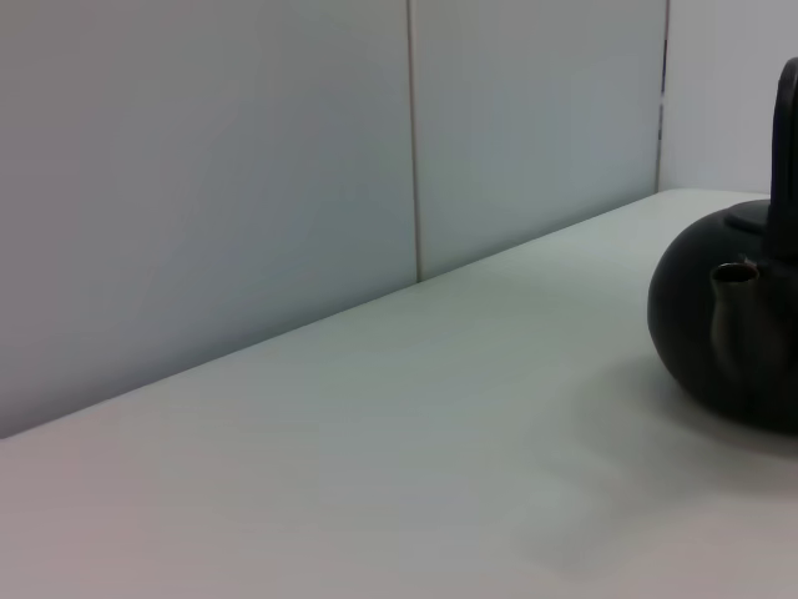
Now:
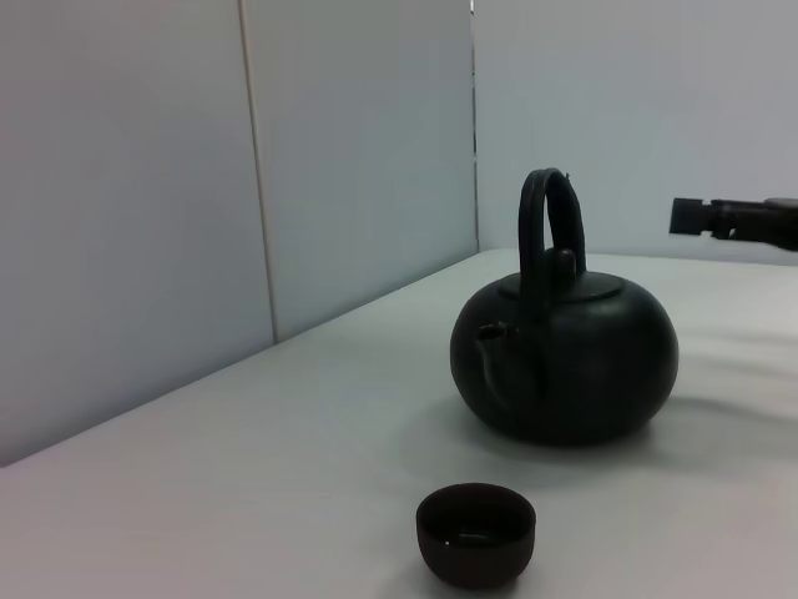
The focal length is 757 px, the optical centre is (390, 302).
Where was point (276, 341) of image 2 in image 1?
[419, 278]
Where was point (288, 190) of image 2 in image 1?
[445, 102]
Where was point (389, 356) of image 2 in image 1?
[555, 303]
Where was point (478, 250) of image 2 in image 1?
[656, 189]
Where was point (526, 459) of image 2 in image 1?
[754, 449]
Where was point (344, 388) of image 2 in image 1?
[501, 338]
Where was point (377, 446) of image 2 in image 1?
[545, 412]
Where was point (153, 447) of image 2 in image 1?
[279, 388]
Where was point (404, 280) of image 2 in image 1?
[570, 219]
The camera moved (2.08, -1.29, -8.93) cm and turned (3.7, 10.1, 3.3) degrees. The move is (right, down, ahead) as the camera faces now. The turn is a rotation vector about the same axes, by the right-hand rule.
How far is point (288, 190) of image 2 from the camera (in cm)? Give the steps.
In image 1: (445, 102)
Lens distortion: small
With the camera's turn undone = (445, 102) rotated by (-3.7, -10.1, -3.3) degrees = (301, 154)
Parallax in y = 154 - 190 = -36 px
Pixels from centre = 154 - 302 = -148 px
Depth = (focal length * move down - pixels from centre * move ahead) / parallax = (757 * (-1.29) - (-148) * (-8.93)) / (-36) = (-976.53 - 1321.64) / (-36) = -2298.17 / (-36) = 63.8 cm
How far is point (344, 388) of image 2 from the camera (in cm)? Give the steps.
In image 1: (501, 338)
Lens distortion: small
With the camera's turn undone = (501, 338) rotated by (-3.7, -10.1, -3.3) degrees = (370, 384)
Parallax in x = 370 - 344 = 26 px
Pixels from centre = 370 - 390 = -20 px
Depth = (focal length * move right - pixels from centre * move ahead) / parallax = (757 * 2.08 - (-20) * (-8.93)) / 26 = (1574.56 - 178.6) / 26 = 1395.96 / 26 = 53.7 cm
